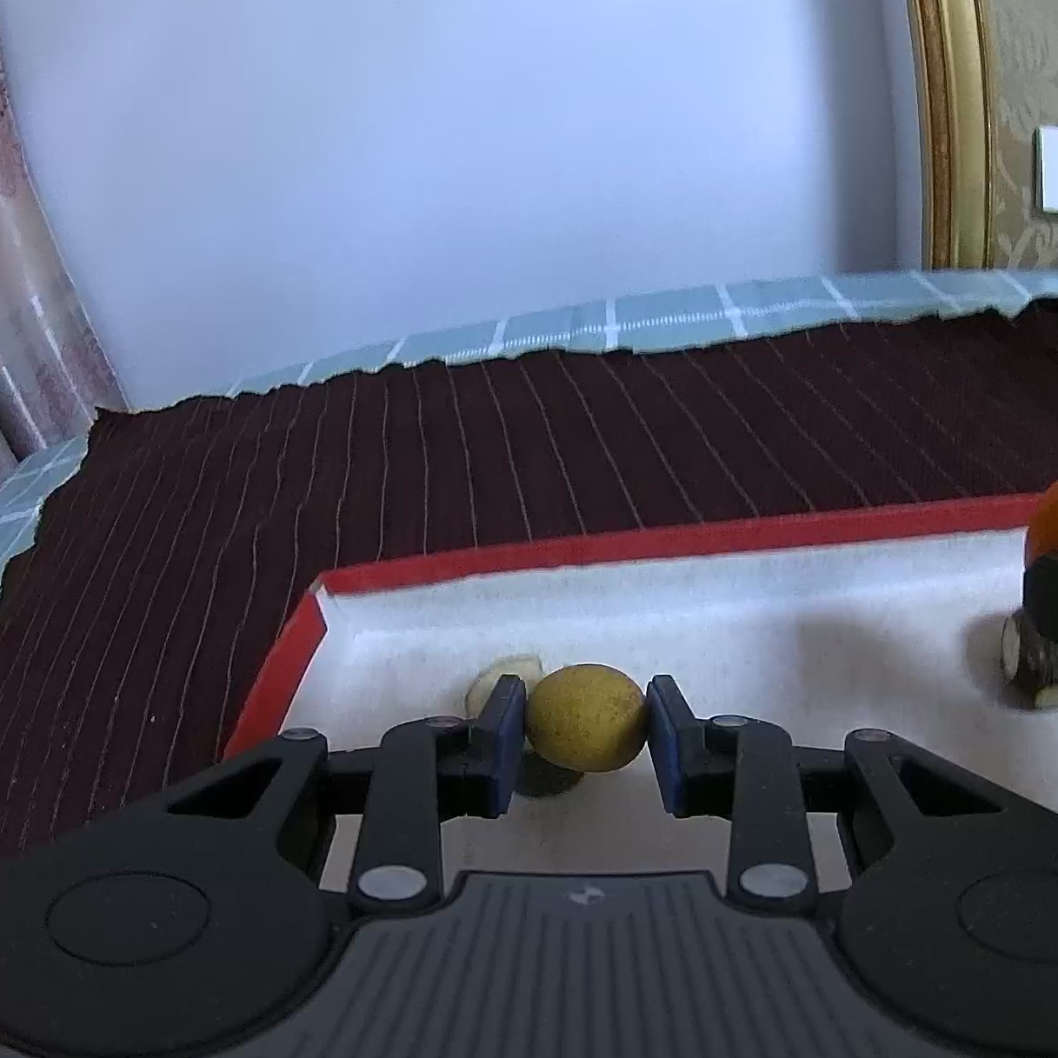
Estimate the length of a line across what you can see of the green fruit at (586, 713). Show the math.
Real size ≈ 2.4 cm
Opposite edges: (586, 664), (586, 771)
Apparent size = 771 − 664 = 107 px
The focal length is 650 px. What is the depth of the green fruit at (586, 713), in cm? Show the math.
Distance = focal length × real size / apparent size = 650 × 2.4 / 107 = 14.6 cm
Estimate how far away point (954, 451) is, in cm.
29.3
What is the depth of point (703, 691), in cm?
21.5
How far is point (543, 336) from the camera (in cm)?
48.9
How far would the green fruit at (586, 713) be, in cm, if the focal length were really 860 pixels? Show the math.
Distance = focal length × real size / apparent size = 860 × 2.4 / 107 = 19.3 cm
